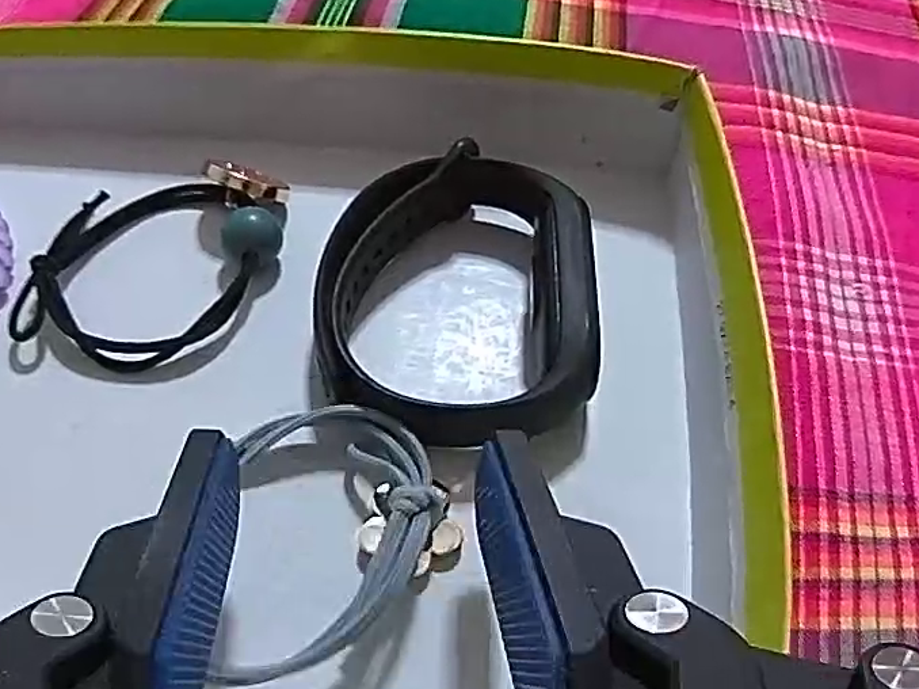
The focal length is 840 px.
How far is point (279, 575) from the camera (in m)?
0.137
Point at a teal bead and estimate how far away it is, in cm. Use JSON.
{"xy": [247, 227], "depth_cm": 17.6}
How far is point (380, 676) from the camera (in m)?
0.124
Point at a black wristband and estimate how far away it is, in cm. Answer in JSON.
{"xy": [420, 197], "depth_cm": 17.3}
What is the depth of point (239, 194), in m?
0.189
